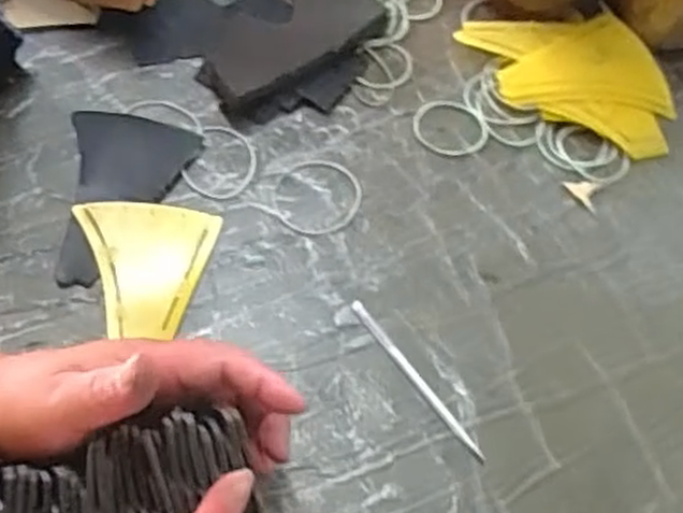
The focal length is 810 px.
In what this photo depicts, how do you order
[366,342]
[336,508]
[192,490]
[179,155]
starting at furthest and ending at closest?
[179,155] → [366,342] → [336,508] → [192,490]

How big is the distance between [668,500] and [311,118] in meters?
0.303

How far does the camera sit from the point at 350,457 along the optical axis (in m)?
0.426

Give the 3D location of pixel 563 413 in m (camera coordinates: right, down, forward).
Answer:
(0.119, 0.085, 0.445)

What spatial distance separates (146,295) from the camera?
45.9 cm

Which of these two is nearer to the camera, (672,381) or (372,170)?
(672,381)

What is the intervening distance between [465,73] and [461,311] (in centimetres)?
17.8

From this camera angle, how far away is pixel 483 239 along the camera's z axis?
1.626 feet

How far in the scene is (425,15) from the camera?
1.911 ft

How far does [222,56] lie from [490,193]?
7.55 inches

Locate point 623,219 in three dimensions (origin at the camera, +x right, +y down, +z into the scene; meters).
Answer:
(0.172, -0.022, 0.512)

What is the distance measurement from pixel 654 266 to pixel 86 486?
1.144 feet

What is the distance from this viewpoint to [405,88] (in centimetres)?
55.0

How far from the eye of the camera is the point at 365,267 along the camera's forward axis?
1.578 ft

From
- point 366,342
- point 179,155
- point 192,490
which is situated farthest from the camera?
point 179,155

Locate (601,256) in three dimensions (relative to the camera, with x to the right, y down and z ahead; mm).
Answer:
(155, 0, 498)

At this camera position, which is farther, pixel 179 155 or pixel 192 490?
pixel 179 155

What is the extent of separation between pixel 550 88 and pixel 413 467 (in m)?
0.268

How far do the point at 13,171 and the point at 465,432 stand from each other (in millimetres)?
313

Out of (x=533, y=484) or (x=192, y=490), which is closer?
(x=192, y=490)

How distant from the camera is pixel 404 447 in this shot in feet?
1.409

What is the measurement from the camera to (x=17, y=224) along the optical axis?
0.476 m

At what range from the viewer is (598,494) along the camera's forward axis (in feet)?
1.394
